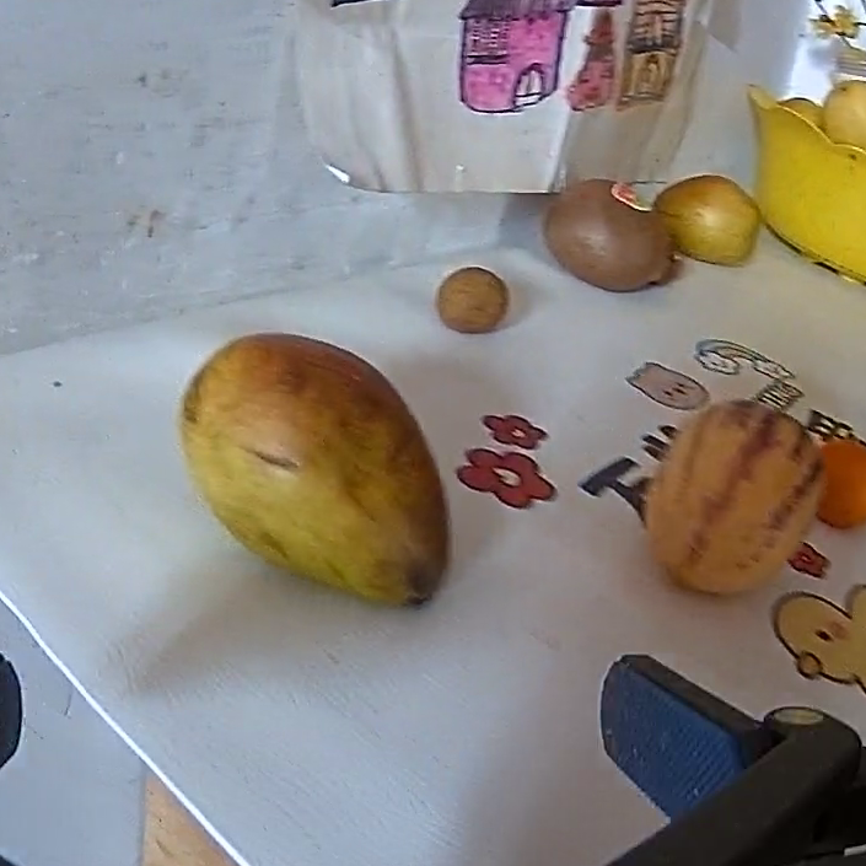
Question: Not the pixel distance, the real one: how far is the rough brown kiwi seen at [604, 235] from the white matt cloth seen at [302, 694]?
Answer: Roughly 0.314 metres.

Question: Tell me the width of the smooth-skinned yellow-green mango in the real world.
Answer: 0.067 metres wide.

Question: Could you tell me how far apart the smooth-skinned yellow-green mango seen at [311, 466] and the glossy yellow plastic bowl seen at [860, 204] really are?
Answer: About 0.513 metres apart.

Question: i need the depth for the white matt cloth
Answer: Roughly 0.191 metres from the viewpoint.

